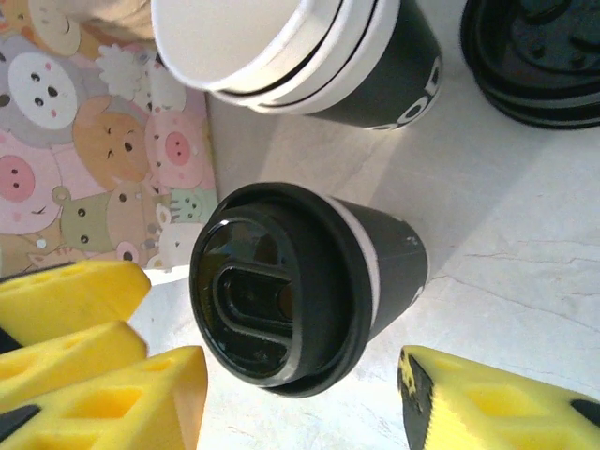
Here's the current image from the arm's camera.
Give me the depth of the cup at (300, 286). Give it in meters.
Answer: Around 0.125 meters.
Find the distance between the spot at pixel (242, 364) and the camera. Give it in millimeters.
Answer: Around 149 millimeters.
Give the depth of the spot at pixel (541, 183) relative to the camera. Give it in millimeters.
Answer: Around 189 millimeters.
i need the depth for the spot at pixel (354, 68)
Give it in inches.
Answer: Around 5.4 inches.
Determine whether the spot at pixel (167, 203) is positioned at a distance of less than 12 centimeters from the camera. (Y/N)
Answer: N.
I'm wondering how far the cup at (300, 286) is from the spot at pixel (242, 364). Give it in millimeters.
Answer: Around 48 millimeters.
